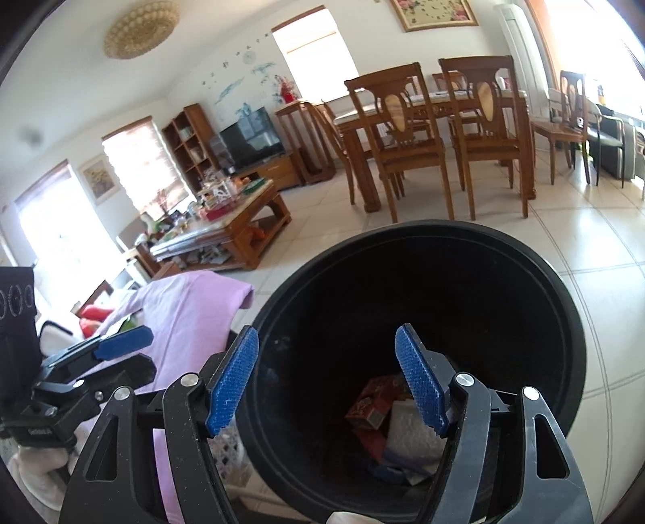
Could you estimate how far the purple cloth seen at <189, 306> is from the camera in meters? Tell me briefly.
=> Approximately 0.32 m.
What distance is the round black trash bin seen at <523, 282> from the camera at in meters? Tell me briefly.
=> It's 0.17 m away.
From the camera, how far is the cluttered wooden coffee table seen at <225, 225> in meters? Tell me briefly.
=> 1.70 m from the camera.
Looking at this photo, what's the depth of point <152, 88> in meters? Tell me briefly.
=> It's 2.61 m away.
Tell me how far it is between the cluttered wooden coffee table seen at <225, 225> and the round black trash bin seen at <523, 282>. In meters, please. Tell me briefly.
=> Around 1.80 m, point to point.
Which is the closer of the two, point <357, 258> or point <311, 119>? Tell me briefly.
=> Point <357, 258>, by the look of it.
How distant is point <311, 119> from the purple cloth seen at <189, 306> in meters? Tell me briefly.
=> It's about 3.14 m.
